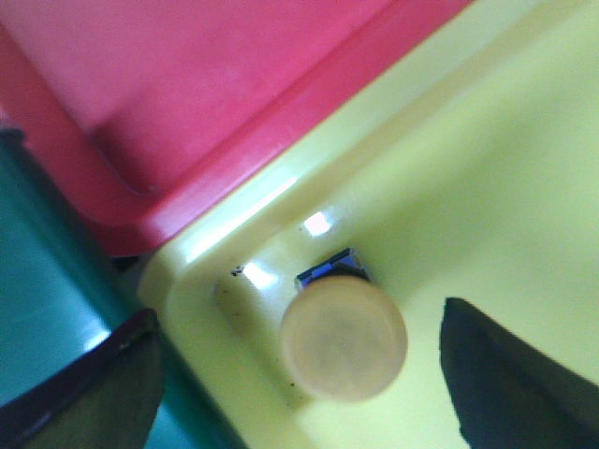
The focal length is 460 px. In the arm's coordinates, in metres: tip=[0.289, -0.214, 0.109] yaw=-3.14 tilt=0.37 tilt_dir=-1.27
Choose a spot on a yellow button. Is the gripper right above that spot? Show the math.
Yellow button: pixel (343, 339)
Spot straight below the gripper: (316, 320)
Gap right in the image ≈ 0.008 m
Gap up in the image ≈ -0.006 m
Image right, in the arm's axes = (cos(yaw), sin(yaw)) = (cos(-3.14), sin(-3.14)) = (-1.000, -0.002)
Image up, in the arm's axes = (-sin(yaw), cos(yaw)) = (0.002, -1.000)
Move = gap right * image right + gap up * image up = 0.008 * (-1.000, -0.002) + (-0.006) * (0.002, -1.000) = (-0.008, 0.006) m
Target = tip + move = (0.289, -0.214) + (-0.008, 0.006) = (0.281, -0.208) m
Length of the move = sqrt((-0.008)^2 + 0.006^2) = 0.010 m
Lined up (within 0.02 m)? 0.010 < 0.02, so yes
